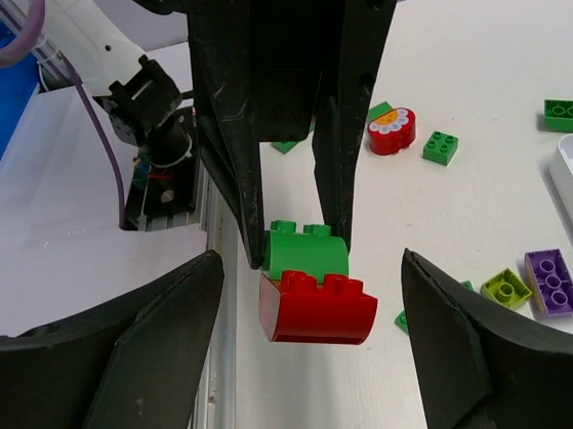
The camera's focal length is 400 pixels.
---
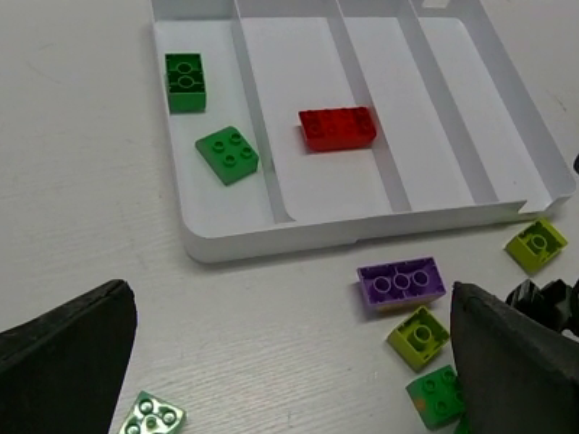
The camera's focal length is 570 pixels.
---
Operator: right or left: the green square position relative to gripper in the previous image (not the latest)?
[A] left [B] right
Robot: B
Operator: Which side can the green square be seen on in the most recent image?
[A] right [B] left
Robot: B
